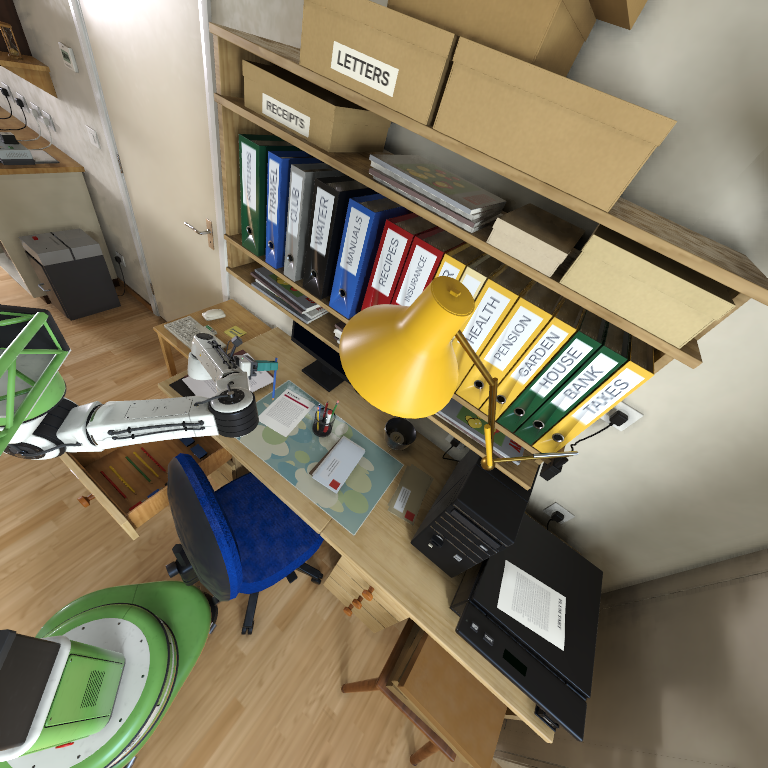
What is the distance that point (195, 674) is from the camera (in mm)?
1311

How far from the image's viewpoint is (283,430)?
4.295 feet

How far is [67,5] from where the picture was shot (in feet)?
4.64

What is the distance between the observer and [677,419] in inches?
35.30

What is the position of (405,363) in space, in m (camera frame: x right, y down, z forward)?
(0.032, -0.030, 0.477)

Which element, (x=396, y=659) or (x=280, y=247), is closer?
(x=280, y=247)

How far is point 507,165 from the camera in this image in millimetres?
581

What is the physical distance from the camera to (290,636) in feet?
4.83

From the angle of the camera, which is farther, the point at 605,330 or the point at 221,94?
the point at 221,94

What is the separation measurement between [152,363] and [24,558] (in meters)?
1.22

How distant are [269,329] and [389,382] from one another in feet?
4.63

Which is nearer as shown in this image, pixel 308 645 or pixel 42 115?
pixel 308 645

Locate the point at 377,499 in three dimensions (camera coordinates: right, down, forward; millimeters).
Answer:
(-25, 438, 1226)

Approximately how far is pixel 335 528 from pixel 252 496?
1.334ft

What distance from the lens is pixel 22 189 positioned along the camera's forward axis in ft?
6.18

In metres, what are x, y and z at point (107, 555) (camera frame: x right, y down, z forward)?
(-1.266, 0.785, 1.480)

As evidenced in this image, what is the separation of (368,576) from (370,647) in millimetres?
784

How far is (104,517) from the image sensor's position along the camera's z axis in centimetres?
157.2

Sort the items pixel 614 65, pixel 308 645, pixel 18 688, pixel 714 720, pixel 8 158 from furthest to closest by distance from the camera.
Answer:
pixel 8 158 > pixel 308 645 > pixel 714 720 > pixel 614 65 > pixel 18 688

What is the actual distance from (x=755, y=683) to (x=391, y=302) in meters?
1.28

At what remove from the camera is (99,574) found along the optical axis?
4.690 feet

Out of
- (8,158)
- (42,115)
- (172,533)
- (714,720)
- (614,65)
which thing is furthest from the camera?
(42,115)

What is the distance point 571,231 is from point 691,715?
1.26 meters
